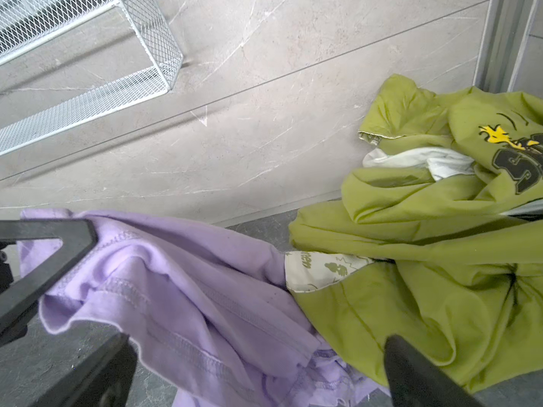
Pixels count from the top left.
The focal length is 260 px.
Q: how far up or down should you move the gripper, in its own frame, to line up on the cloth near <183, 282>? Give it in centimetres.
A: Down 2.1 centimetres
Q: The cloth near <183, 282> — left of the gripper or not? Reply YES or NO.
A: YES
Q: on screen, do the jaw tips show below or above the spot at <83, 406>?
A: Above
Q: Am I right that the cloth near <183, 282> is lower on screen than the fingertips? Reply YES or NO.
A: NO
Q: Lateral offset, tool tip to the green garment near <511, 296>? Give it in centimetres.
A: Right 24.5 centimetres
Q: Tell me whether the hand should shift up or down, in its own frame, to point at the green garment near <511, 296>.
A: Down
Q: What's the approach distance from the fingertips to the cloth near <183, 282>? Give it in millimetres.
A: Around 53 millimetres
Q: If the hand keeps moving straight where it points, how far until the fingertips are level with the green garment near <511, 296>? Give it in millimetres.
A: Around 116 millimetres
